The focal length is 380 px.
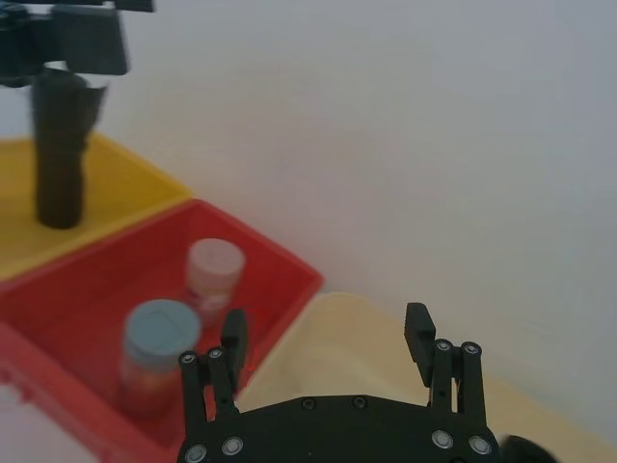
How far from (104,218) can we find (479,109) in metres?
0.406

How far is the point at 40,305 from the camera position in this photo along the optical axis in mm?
307

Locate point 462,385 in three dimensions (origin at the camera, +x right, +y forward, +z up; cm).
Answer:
(5.4, 13.4, -5.5)

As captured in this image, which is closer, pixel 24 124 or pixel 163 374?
pixel 163 374

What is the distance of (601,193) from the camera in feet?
1.069

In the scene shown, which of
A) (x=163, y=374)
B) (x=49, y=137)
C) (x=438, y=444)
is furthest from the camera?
(x=49, y=137)

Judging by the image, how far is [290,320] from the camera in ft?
1.106

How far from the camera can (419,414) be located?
107mm

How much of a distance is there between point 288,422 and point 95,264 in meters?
0.301

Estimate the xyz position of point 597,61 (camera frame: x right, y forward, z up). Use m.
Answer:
(0.222, 0.291, 0.132)

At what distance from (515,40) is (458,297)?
0.258 m

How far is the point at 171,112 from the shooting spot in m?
0.472

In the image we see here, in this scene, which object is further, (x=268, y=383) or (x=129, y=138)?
(x=129, y=138)

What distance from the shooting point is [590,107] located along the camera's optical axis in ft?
0.997

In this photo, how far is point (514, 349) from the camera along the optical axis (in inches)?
16.44

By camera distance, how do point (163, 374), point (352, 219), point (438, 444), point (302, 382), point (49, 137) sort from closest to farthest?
1. point (438, 444)
2. point (163, 374)
3. point (49, 137)
4. point (302, 382)
5. point (352, 219)

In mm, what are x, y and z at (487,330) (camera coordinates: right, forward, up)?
(198, 422, -111)

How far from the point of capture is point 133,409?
0.280 metres

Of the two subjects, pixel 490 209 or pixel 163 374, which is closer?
pixel 163 374

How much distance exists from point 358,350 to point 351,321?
3.5cm

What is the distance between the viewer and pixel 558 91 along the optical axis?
0.309 meters

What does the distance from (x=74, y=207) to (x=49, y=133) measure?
0.305 ft

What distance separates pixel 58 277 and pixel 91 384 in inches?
3.62
